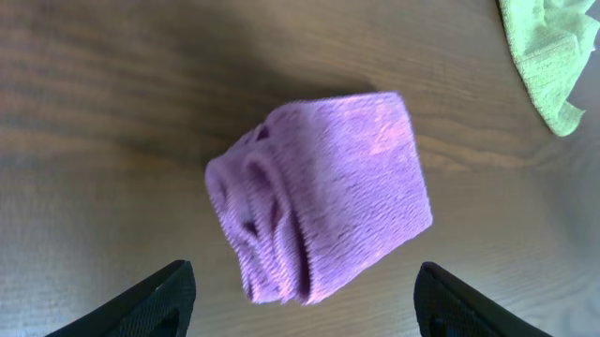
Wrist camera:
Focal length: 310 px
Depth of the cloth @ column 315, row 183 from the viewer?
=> 15.0 centimeters
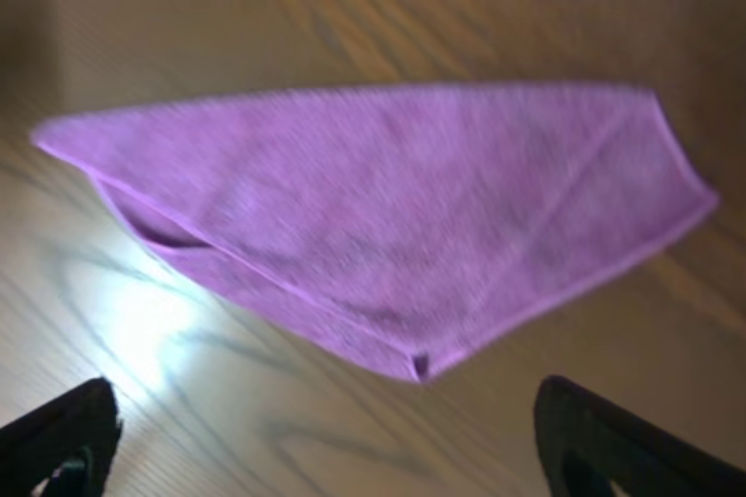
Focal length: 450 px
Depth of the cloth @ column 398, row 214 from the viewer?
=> 27.9 centimeters
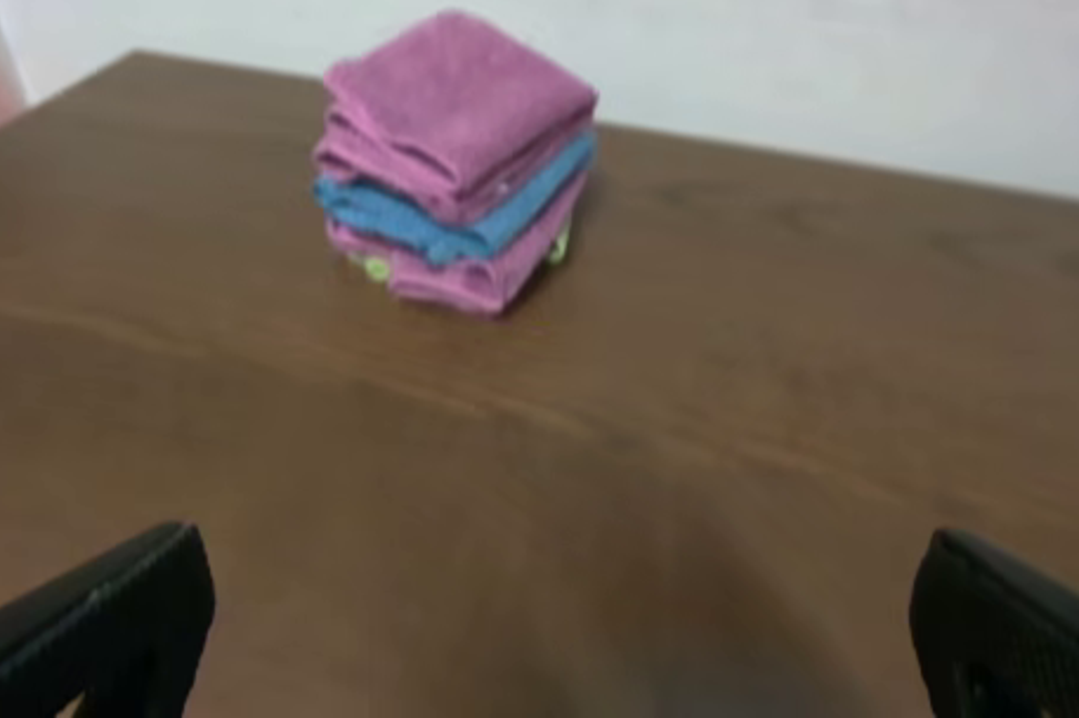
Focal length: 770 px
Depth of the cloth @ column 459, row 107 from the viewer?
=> 42.6 centimeters
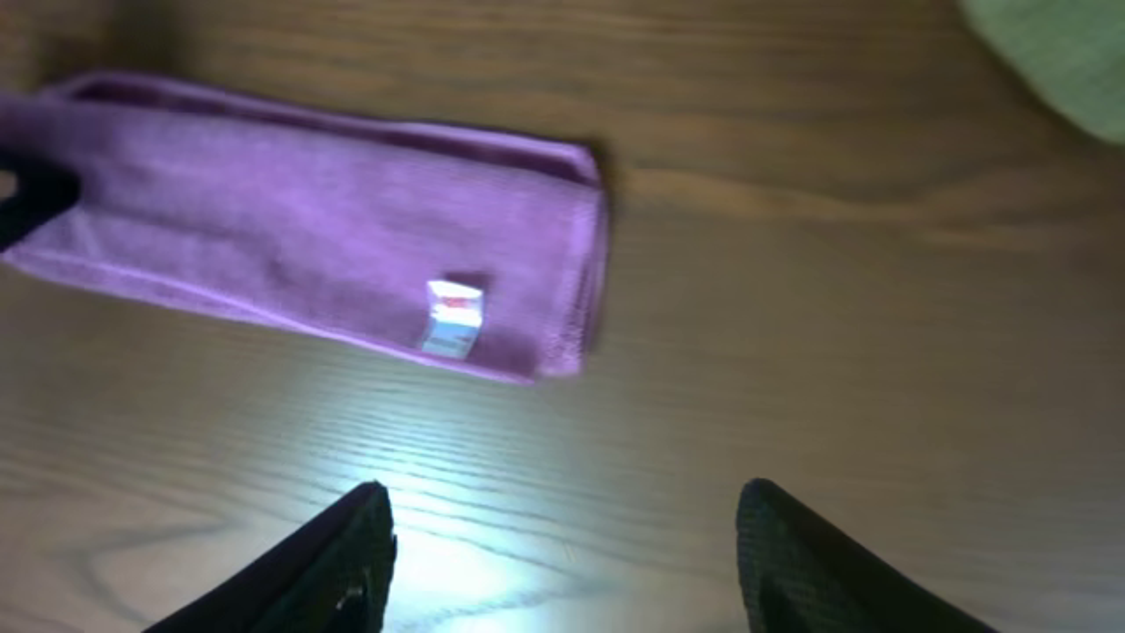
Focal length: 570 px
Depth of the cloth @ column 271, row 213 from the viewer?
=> 28.7 centimeters
